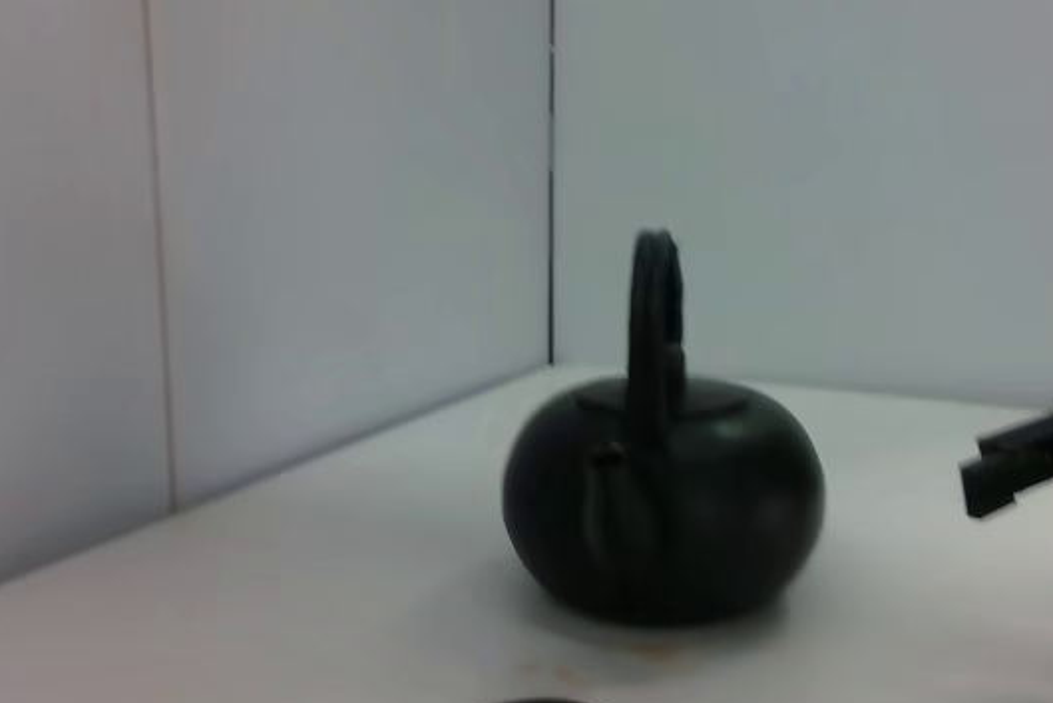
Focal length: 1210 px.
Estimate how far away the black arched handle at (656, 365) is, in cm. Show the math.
Actual span ≈ 8.6 cm
Opposite edges: (653, 447), (663, 232)
Span in pixels = √((663 − 653)² + (447 − 232)²) = 215 px
Depth = focal length × actual span / span in pixels = 1210 × 8.6 / 215 = 48.4 cm
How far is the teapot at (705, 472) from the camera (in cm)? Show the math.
Actual span ≈ 11.6 cm
Opposite edges: (569, 390), (816, 539)
Span in pixels = √((816 − 569)² + (539 − 390)²) = 288 px
Depth = focal length × actual span / span in pixels = 1210 × 11.6 / 288 = 48.7 cm
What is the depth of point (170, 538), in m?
0.60
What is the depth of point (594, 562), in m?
0.46
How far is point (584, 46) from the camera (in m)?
0.94
